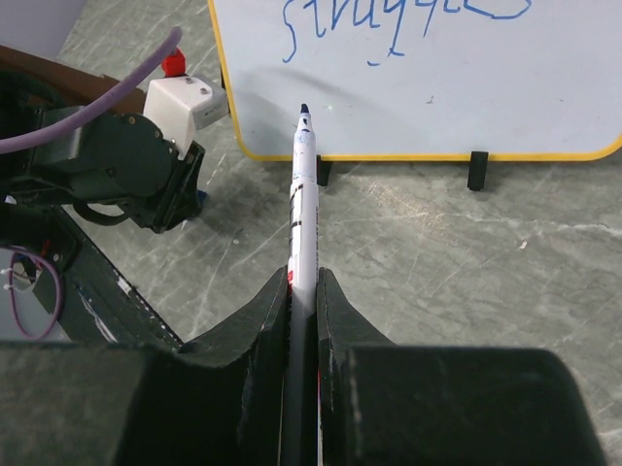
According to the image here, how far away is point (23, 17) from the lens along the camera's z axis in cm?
67.6

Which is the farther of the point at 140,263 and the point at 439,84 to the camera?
the point at 140,263

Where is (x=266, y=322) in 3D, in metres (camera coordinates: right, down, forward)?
(-0.013, 0.023, 0.096)

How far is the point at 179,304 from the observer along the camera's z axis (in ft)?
1.500

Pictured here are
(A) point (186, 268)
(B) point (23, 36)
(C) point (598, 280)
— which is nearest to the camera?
(C) point (598, 280)

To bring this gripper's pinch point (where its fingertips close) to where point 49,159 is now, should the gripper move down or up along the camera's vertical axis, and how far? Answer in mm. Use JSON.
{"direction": "up", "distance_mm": 62}

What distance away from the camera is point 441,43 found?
0.951 ft

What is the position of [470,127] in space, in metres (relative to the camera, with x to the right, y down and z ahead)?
(0.123, -0.083, 0.305)

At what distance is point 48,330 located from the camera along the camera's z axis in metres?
0.542

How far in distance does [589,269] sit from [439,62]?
19.6cm

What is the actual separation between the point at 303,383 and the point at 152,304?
0.425 metres

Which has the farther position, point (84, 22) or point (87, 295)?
point (84, 22)

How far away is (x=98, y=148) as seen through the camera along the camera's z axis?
0.231 meters

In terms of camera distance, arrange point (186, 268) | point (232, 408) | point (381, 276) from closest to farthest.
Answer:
point (232, 408)
point (381, 276)
point (186, 268)

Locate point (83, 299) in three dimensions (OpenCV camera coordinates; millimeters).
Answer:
(-330, 96, 531)

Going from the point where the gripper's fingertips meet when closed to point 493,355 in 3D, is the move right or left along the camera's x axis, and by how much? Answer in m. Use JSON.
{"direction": "right", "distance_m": 0.021}

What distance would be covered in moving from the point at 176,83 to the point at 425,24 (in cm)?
21.0

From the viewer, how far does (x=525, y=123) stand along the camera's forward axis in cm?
28.6

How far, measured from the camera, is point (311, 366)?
0.110 meters

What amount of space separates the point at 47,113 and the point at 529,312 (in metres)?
0.374

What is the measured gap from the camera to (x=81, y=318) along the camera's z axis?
0.524m

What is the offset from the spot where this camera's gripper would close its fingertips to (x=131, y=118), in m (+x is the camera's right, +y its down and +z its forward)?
(-0.117, -0.092, 0.100)

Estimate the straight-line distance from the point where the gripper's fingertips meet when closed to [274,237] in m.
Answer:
0.270

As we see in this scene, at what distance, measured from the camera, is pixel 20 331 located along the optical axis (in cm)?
57.8

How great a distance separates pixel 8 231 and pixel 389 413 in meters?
0.679

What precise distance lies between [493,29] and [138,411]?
0.320m
